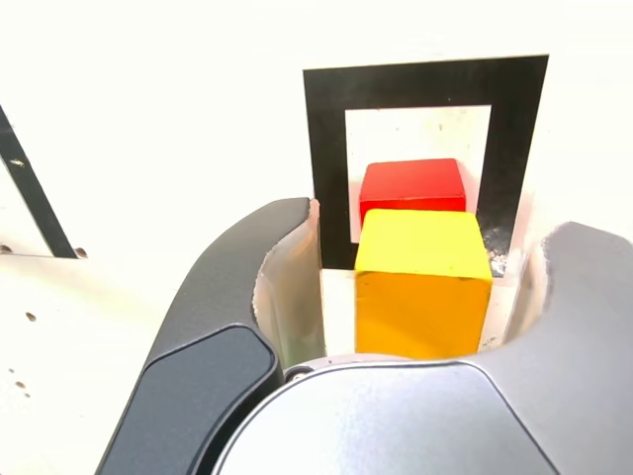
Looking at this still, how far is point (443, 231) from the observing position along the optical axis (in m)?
0.13

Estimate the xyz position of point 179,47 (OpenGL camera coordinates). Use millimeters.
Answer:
(-61, 86, -174)

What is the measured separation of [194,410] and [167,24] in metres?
0.17

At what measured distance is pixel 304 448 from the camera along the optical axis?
5.1cm

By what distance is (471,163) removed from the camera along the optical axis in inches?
6.85

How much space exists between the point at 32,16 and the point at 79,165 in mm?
74

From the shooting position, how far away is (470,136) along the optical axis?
168 millimetres

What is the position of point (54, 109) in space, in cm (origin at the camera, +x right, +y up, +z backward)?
(-13.8, 6.9, -20.4)

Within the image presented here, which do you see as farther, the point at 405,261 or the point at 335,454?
the point at 405,261

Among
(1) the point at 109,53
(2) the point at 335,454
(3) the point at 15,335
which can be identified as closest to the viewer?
(2) the point at 335,454

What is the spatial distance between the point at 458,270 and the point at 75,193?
223mm

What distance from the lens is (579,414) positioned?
0.05 m

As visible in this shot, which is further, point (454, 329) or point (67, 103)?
point (67, 103)

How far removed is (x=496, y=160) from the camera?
171 mm

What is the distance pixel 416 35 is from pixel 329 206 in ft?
0.28

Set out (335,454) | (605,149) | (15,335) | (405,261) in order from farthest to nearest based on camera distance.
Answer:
(15,335), (605,149), (405,261), (335,454)

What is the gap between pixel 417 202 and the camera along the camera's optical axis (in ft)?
0.48

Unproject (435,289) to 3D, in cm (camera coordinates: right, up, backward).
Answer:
(3.7, -1.5, -11.6)

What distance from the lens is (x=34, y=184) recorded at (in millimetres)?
235

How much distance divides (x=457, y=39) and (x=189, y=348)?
5.86 inches

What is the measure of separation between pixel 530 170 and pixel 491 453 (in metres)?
0.15

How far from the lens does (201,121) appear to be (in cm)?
19.0

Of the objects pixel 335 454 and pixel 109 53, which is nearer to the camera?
pixel 335 454
